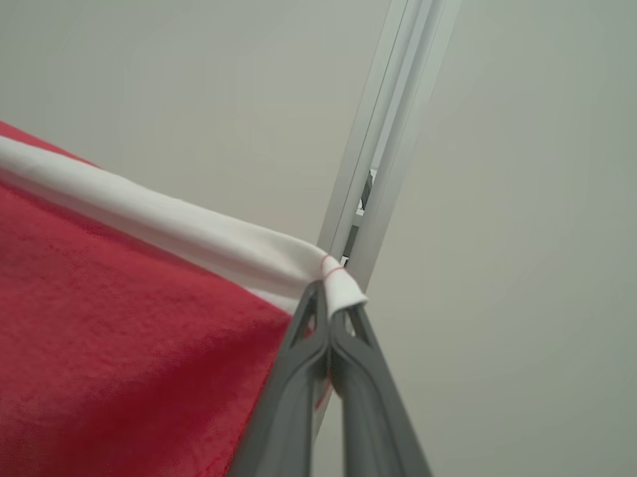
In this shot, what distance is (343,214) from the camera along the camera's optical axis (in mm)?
454

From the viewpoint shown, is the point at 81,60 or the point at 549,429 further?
the point at 81,60

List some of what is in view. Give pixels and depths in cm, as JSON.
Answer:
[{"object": "light rail", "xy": [391, 110], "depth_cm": 44.6}]

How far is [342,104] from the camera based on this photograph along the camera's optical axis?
0.452 metres

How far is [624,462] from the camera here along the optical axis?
1.287 feet

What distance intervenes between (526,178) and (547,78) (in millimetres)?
112

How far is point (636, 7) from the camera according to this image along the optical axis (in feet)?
1.260

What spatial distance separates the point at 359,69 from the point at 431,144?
12.5 centimetres

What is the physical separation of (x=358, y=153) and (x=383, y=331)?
221mm

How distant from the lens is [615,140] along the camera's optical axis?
1.296 ft

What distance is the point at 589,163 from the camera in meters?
0.402

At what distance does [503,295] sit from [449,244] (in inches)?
3.36

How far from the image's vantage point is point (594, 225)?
0.402m

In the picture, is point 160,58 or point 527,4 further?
point 160,58

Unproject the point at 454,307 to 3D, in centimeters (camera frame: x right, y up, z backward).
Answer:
(16.2, -8.2, -43.3)

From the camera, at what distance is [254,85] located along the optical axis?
1.534ft

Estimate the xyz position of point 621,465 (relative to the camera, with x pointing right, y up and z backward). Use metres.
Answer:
(0.352, -0.264, -0.393)

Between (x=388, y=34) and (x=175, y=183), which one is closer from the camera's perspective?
(x=388, y=34)
